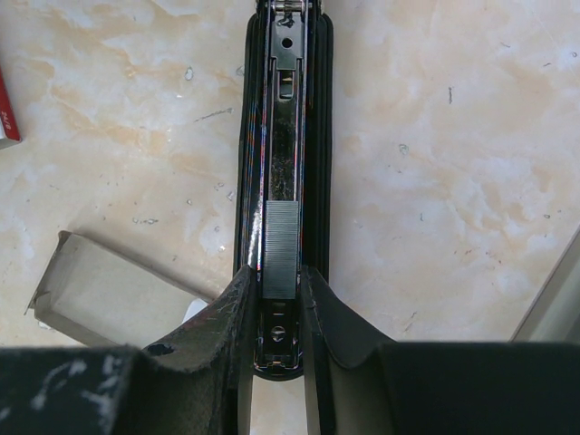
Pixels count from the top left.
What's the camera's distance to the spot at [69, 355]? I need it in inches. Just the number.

1.3

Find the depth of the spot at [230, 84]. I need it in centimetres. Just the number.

17.5

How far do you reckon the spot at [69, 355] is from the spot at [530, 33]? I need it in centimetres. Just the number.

20.6

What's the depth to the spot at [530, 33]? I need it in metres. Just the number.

0.169

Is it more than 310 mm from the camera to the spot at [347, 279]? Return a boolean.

false

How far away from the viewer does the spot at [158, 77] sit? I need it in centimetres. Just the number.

17.7

